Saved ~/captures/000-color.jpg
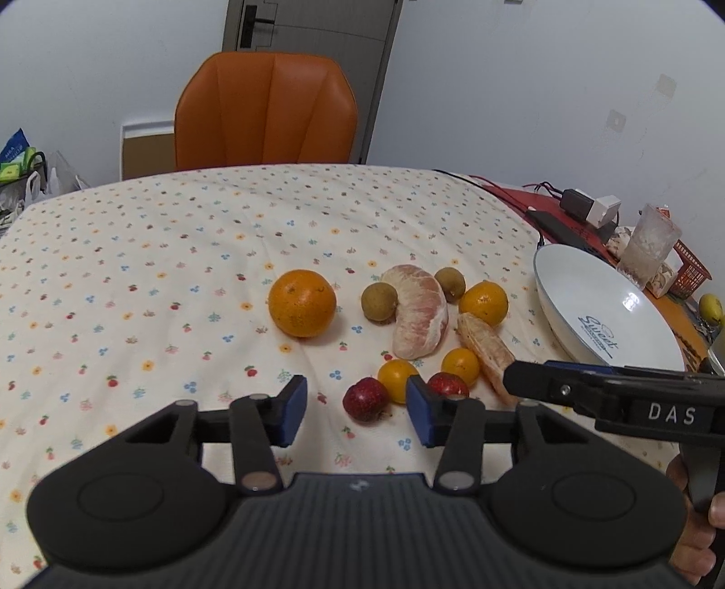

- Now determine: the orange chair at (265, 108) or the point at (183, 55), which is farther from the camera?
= point at (183, 55)
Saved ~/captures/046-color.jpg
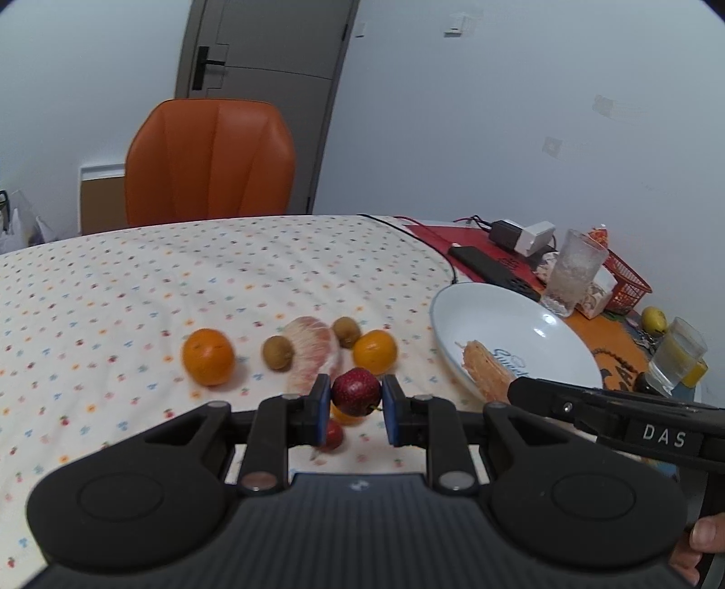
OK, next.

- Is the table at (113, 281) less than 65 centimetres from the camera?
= Yes.
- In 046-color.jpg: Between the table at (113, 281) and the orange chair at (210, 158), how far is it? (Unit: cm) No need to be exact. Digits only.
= 67
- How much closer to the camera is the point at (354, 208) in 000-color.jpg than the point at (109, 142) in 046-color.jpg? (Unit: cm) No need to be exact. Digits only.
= 83
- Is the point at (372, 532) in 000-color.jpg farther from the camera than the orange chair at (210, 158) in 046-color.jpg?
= No.
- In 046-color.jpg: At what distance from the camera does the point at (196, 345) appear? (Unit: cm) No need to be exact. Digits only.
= 22
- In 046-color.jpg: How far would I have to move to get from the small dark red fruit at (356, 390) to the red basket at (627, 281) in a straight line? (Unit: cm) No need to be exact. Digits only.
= 62
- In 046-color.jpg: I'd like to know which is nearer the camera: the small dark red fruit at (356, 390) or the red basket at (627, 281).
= small dark red fruit
